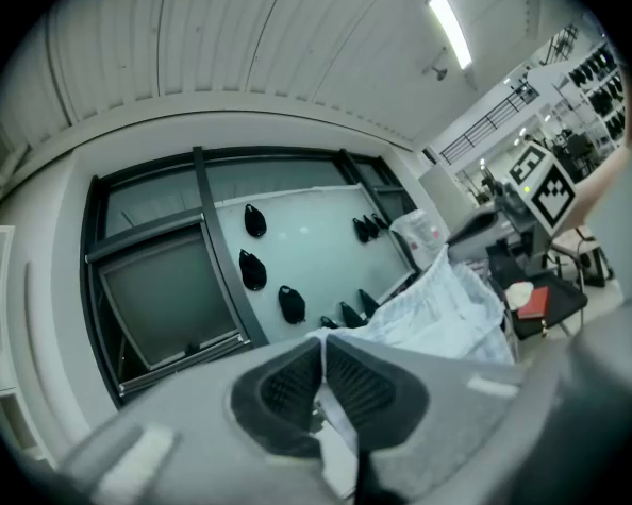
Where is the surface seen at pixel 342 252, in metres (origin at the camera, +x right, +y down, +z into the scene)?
(0.219, 0.000, 1.336)

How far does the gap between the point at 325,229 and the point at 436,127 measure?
11.500 feet

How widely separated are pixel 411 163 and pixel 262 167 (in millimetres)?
2471

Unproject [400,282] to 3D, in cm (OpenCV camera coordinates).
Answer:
(85.8, 30.2, 150.4)

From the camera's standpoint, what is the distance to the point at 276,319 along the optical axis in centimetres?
92.1

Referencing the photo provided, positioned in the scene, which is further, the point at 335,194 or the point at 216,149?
the point at 335,194

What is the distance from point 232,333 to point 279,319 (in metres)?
0.286

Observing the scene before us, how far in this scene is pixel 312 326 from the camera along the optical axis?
3.257 ft

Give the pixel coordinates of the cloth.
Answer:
(439, 312)

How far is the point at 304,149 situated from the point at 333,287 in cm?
153.7

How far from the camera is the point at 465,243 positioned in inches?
6.64

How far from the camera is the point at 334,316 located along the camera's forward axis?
108.6 cm

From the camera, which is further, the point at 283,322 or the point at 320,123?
the point at 320,123

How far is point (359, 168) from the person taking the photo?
1846mm

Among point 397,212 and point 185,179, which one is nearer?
point 185,179

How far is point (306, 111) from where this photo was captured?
1347mm

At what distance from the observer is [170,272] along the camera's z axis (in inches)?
31.06

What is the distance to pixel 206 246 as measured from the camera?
0.831 metres
